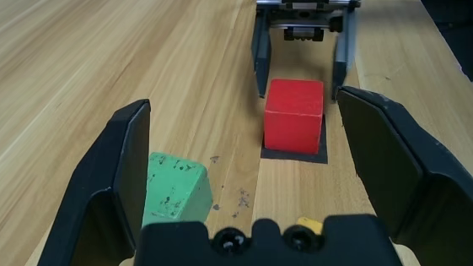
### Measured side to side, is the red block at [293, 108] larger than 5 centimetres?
no

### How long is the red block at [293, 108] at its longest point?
6 centimetres

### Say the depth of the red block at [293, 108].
24 centimetres

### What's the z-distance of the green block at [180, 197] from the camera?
19 centimetres

